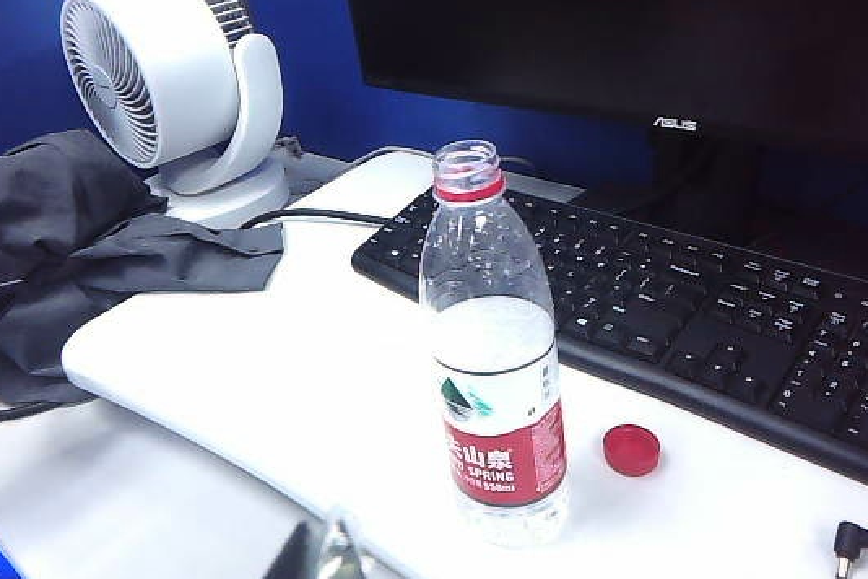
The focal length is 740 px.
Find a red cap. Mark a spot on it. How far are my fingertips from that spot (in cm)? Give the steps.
Where the fingertips would meet: pixel (319, 531), depth ≈ 9.6 cm
Red cap: pixel (631, 448), depth ≈ 44.3 cm
Ahead = object depth − fingertip depth = 44.3 − 9.6 = 34.7 cm
Right of the fingertips ≈ 15.4 cm
Down from the fingertips ≈ 8.5 cm
Distance = √(ahead² + right² + down²) = √(34.7² + 15.4² + 8.5²) = 38.9 cm
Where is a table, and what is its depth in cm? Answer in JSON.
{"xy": [265, 391], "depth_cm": 55.0}
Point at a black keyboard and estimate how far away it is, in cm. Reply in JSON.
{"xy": [670, 301], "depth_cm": 52.8}
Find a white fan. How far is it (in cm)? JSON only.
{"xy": [176, 75], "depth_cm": 73.3}
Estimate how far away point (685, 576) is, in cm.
38.1
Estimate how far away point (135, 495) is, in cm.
53.0
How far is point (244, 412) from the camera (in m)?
0.534
